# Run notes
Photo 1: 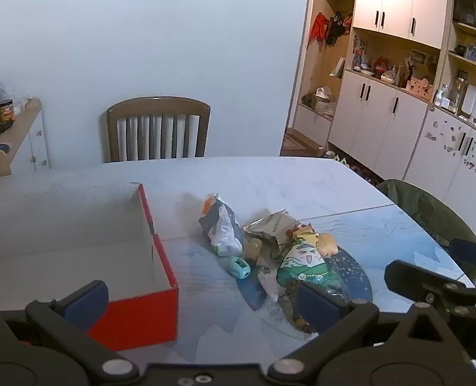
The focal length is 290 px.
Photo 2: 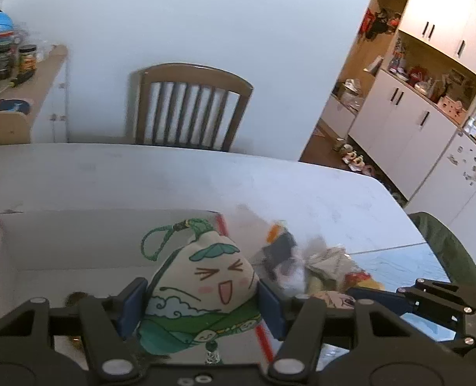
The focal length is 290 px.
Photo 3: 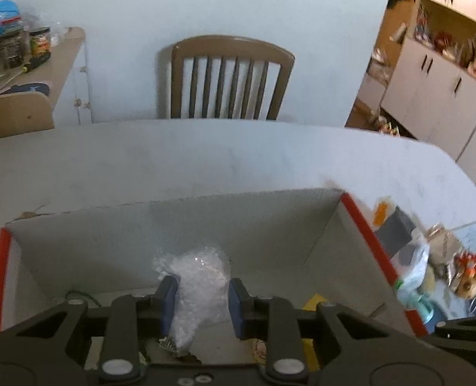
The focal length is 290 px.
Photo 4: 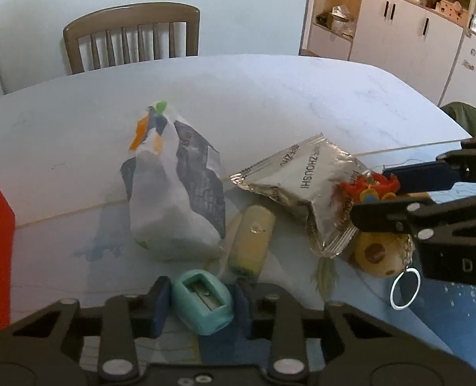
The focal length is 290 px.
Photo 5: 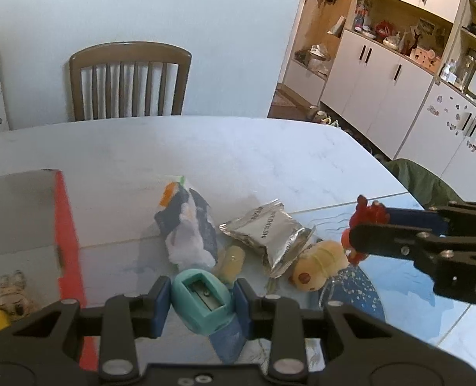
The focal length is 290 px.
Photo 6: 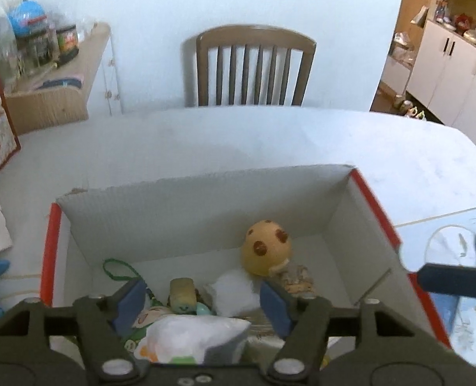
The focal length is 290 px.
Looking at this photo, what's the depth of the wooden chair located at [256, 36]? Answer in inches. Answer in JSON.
{"value_in": 35.3}
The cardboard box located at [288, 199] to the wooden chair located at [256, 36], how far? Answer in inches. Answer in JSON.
{"value_in": 32.4}
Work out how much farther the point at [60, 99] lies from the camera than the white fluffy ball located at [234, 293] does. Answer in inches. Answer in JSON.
{"value_in": 6.8}
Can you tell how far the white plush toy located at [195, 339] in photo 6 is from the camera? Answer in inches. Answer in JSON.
{"value_in": 5.3}
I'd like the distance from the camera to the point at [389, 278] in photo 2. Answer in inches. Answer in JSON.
{"value_in": 19.9}
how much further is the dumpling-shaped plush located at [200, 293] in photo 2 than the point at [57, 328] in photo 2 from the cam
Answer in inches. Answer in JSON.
{"value_in": 1.7}
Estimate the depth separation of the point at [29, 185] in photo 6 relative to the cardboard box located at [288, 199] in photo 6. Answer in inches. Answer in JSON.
{"value_in": 2.2}
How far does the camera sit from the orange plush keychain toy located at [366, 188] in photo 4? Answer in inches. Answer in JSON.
{"value_in": 6.9}
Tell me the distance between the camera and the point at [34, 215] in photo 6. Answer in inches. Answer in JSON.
{"value_in": 11.9}
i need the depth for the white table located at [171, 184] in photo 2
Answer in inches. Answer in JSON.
{"value_in": 20.6}
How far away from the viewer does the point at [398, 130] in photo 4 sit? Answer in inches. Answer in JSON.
{"value_in": 13.4}
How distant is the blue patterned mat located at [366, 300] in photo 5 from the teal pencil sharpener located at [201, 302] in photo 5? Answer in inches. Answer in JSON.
{"value_in": 11.5}
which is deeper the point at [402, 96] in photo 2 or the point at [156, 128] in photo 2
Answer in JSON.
{"value": "point at [402, 96] in photo 2"}
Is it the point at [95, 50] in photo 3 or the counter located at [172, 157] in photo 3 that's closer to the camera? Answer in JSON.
{"value": "counter located at [172, 157] in photo 3"}
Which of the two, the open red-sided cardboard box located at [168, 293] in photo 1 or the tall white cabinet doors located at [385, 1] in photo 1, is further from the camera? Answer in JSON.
{"value": "tall white cabinet doors"}
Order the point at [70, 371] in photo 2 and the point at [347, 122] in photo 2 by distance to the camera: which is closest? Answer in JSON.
{"value": "point at [70, 371] in photo 2"}
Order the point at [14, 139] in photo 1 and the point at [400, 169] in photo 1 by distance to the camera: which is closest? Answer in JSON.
{"value": "point at [14, 139] in photo 1"}
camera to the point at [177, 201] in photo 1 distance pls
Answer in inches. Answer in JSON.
{"value_in": 23.1}
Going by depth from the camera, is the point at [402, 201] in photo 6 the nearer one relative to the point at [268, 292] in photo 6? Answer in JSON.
{"value": false}
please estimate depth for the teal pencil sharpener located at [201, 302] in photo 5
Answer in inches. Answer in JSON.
{"value_in": 4.9}
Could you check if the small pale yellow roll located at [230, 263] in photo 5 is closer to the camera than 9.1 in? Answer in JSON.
{"value": false}
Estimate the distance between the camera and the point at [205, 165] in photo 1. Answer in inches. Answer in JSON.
{"value_in": 29.0}
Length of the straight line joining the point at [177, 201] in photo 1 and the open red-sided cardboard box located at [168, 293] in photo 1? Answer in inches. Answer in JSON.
{"value_in": 13.2}
